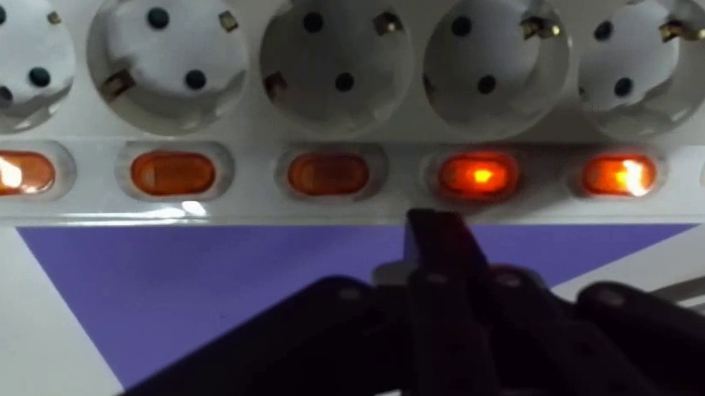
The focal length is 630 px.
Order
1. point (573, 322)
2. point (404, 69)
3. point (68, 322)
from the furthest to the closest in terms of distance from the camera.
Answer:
point (68, 322), point (404, 69), point (573, 322)

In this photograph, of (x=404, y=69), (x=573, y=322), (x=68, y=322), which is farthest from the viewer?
(x=68, y=322)

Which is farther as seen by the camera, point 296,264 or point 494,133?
point 296,264

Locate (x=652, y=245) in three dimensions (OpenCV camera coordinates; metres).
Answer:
(0.110, 0.017, 0.237)

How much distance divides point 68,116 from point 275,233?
80 mm

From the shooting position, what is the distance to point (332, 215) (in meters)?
0.177

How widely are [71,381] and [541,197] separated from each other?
0.174 m

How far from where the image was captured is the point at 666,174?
0.186 meters

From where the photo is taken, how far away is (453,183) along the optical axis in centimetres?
17.7

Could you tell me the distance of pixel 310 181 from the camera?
0.171 meters

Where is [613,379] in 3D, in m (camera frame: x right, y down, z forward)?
(0.038, 0.026, 0.093)

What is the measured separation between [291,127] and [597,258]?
0.133m

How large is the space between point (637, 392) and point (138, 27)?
5.60 inches

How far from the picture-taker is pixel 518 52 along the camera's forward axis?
0.592ft

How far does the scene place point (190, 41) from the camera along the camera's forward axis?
6.66 inches

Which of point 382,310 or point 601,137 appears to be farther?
point 601,137

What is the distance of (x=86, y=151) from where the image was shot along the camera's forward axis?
6.37 inches

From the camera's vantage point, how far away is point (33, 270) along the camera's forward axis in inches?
8.14

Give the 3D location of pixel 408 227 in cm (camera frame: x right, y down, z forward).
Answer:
(1.4, 0.7, 16.3)

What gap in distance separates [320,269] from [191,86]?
0.264 ft

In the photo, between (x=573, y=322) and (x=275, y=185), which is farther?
(x=275, y=185)

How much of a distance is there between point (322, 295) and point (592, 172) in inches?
3.94

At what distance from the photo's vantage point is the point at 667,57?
0.612ft
